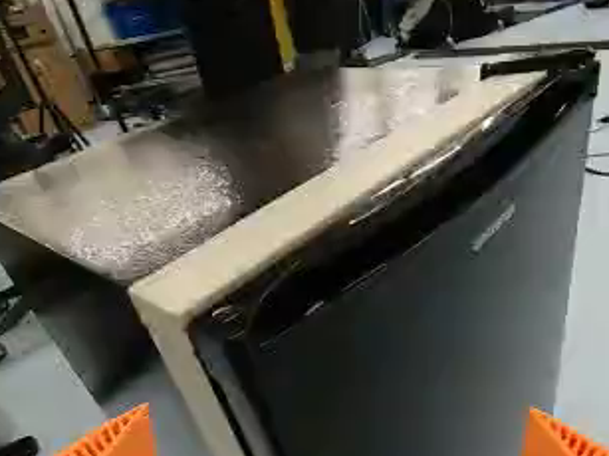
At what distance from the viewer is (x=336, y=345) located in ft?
0.79

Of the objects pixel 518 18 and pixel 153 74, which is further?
pixel 518 18

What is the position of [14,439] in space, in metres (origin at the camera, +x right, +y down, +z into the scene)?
(-0.802, 0.587, 1.287)

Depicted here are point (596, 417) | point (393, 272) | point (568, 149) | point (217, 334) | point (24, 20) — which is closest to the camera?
point (217, 334)

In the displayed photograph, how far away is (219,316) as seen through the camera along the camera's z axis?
0.696 feet

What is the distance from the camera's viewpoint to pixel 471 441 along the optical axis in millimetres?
412

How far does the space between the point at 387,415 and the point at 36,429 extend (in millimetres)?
1385

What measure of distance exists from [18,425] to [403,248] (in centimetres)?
150.0

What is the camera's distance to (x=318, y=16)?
176.01 inches

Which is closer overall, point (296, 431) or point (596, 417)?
point (296, 431)

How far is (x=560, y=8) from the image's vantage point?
5.83 metres

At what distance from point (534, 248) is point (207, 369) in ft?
1.06

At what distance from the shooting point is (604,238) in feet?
5.25

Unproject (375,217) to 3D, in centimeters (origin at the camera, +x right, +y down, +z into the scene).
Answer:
(4.1, -0.5, 27.2)

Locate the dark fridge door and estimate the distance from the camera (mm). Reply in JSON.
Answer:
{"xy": [431, 381], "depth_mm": 323}

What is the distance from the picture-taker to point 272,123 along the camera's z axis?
1.587ft

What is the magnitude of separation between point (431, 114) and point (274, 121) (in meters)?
0.15

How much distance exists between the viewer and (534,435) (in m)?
0.16
